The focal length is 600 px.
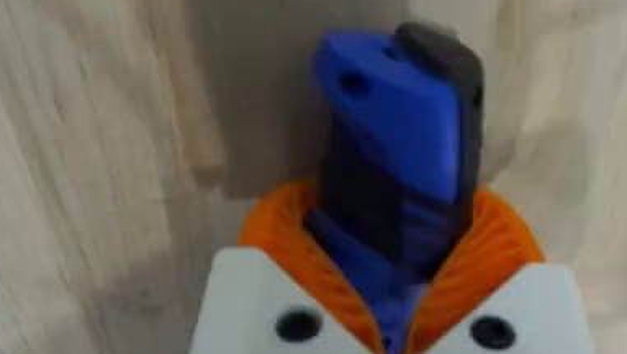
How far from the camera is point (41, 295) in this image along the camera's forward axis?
217 mm

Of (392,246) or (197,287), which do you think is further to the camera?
(197,287)

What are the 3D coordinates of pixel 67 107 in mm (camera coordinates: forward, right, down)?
(175, -68, -20)

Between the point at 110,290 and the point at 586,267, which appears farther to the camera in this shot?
the point at 586,267

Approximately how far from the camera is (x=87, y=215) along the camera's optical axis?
0.199m

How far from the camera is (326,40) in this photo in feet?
0.542

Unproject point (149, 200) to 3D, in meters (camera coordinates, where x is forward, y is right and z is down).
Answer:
(0.198, -0.052, 0.007)

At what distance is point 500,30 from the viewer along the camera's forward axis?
0.575ft

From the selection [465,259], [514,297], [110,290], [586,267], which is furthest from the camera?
[586,267]

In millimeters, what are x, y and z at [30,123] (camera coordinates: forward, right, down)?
(177, -79, -15)

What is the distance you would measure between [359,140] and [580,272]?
14.4 cm

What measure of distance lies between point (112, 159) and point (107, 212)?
0.067 feet

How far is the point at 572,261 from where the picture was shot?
0.799ft

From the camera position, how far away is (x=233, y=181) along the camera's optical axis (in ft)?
0.648

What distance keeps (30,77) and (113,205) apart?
48 mm

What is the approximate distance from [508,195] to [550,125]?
1.25 inches

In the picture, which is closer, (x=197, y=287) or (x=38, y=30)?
(x=38, y=30)

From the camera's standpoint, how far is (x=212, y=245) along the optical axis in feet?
0.697

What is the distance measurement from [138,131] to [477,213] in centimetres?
10.2

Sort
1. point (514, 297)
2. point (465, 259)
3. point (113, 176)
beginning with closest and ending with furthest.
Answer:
point (514, 297) < point (465, 259) < point (113, 176)

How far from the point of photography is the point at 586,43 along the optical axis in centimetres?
18.1

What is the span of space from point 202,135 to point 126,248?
0.052 m

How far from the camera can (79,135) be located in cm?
18.1
